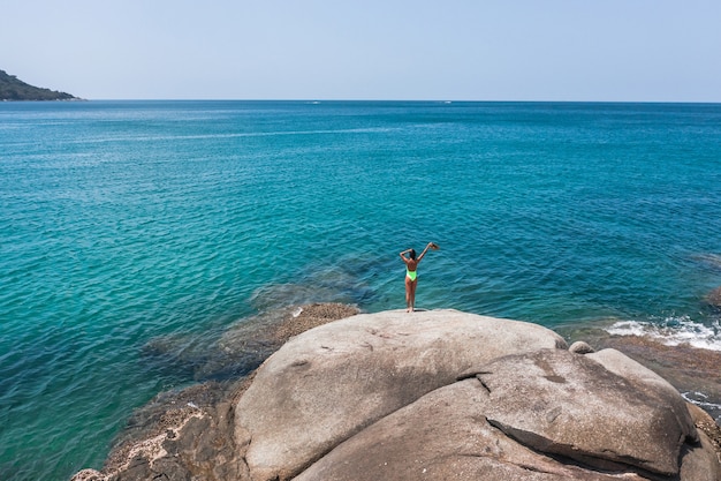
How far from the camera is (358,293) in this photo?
1294 inches

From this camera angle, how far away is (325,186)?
6750cm

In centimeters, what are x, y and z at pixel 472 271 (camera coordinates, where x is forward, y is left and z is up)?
(3691, -878, -243)

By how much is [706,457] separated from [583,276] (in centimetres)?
2379

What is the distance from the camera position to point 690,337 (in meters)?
26.6

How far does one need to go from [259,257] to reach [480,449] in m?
29.6

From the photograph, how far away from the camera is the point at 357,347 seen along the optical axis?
1834cm

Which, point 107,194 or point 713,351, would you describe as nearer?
point 713,351

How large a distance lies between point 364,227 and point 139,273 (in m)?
21.2

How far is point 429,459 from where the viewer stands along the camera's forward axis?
12.4 meters

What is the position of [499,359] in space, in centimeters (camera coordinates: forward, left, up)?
(1584, -466, -398)

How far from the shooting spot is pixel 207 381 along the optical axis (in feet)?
75.4

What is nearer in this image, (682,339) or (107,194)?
(682,339)

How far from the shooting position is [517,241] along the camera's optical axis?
4356 cm

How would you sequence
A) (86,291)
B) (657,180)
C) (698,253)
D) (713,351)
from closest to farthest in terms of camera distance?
(713,351) < (86,291) < (698,253) < (657,180)

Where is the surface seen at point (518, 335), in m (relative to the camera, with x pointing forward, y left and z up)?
(18.19, -6.10, -3.64)

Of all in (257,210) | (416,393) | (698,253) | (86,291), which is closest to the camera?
(416,393)

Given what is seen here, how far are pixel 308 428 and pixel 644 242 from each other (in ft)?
126

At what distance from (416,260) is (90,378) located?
683 inches

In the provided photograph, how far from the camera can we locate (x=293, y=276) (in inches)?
1412

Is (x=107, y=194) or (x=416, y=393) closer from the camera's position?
(x=416, y=393)

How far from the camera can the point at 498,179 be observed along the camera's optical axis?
72.3 meters

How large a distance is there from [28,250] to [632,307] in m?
46.2
